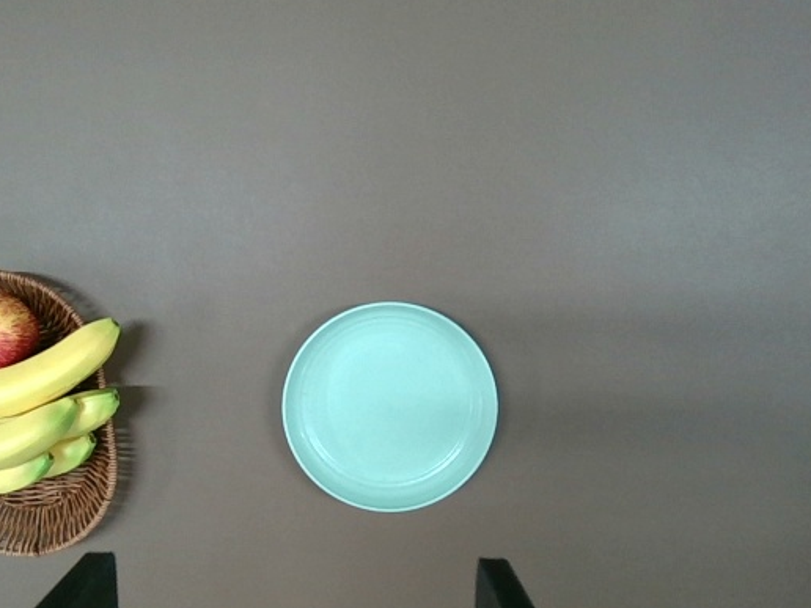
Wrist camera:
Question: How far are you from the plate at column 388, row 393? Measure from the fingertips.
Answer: 0.423 meters.

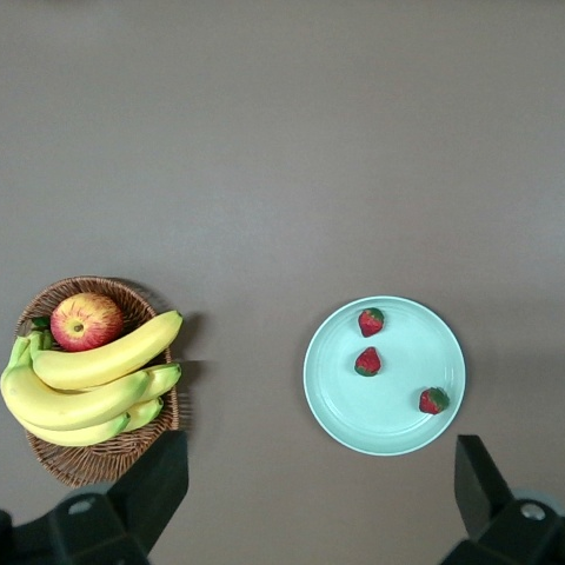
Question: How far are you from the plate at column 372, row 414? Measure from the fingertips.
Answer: 0.432 meters.

